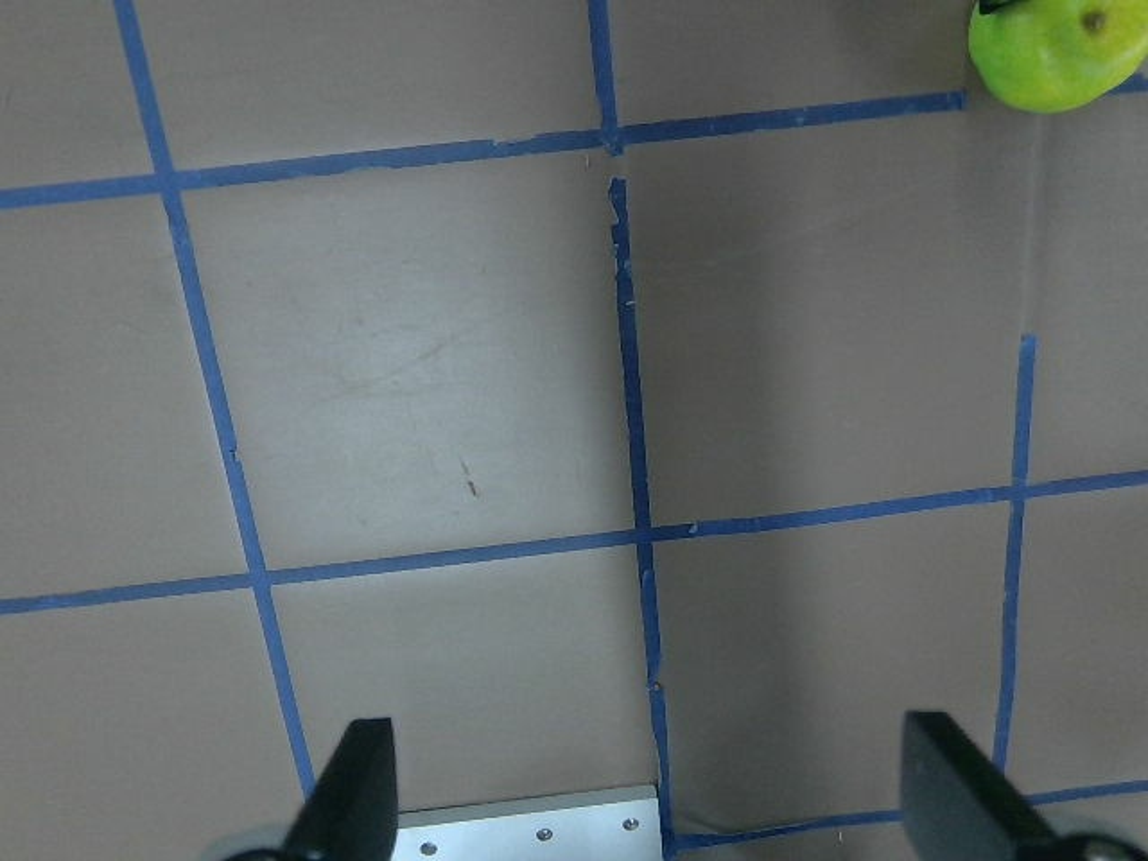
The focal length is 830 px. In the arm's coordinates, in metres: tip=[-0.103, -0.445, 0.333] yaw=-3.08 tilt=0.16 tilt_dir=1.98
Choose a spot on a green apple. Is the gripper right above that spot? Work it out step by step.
Green apple: pixel (1046, 54)
Spot straight below the gripper: (569, 379)
Gap right in the image ~ 0.226 m
Gap up in the image ~ 0.162 m
Image right, in the arm's axes = (cos(yaw), sin(yaw)) = (cos(-3.08), sin(-3.08)) = (-0.998, -0.062)
Image up, in the arm's axes = (-sin(yaw), cos(yaw)) = (0.062, -0.998)
Move = gap right * image right + gap up * image up = 0.226 * (-0.998, -0.062) + 0.162 * (0.062, -0.998) = (-0.216, -0.176) m
Goal = tip + move = (-0.103, -0.445) + (-0.216, -0.176) = (-0.319, -0.621) m
Distance to move = sqrt((-0.216)**2 + (-0.176)**2) = 0.279 m
Lined up (within 0.02 m)? 0.279 >= 0.02, so no
